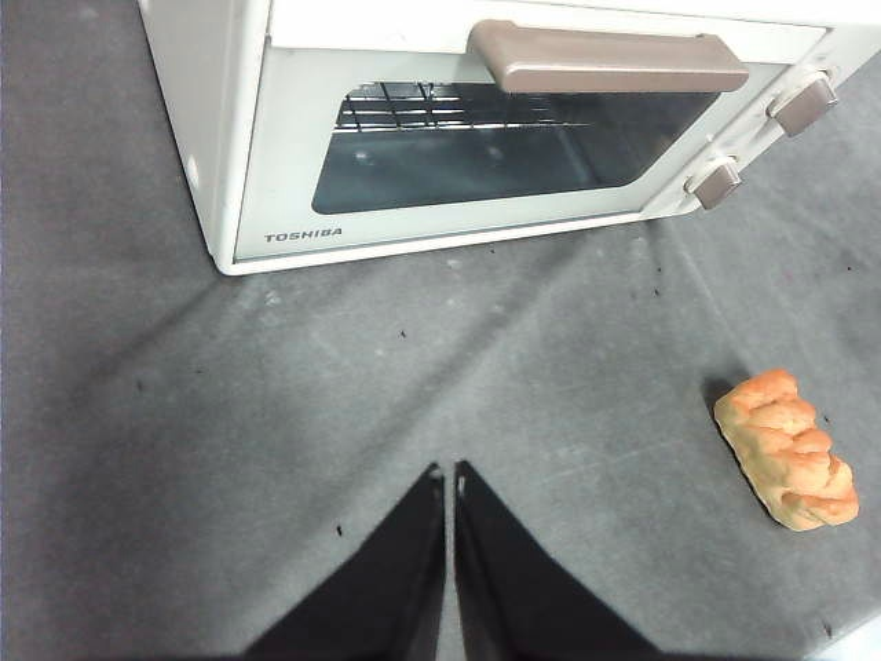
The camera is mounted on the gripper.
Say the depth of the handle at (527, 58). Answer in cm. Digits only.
22.3
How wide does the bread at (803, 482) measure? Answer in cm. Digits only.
5.6
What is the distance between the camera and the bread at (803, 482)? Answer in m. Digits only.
0.386
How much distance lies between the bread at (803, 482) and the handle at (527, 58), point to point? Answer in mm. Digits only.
314
